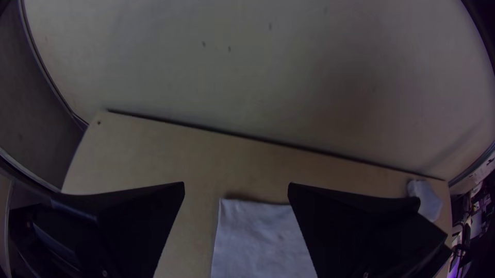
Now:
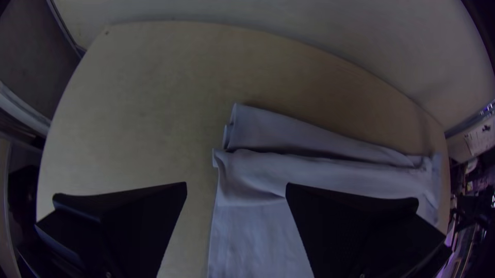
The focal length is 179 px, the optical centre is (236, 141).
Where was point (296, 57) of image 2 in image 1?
[303, 176]
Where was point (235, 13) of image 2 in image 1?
[238, 119]
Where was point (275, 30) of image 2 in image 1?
[283, 137]
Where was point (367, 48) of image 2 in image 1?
[380, 144]
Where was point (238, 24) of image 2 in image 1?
[242, 131]
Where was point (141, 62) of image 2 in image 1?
[136, 185]
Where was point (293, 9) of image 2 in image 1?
[305, 117]
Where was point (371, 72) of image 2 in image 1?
[380, 163]
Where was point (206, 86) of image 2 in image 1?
[206, 227]
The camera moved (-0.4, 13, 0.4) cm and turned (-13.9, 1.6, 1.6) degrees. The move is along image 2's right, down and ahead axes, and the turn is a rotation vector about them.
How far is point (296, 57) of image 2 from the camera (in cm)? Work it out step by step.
In image 1: (303, 176)
Lens distortion: too large to triangulate
Depth ≈ 26.7 cm
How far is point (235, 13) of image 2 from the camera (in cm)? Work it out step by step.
In image 1: (238, 119)
Lens distortion: too large to triangulate
Depth ≈ 25.7 cm
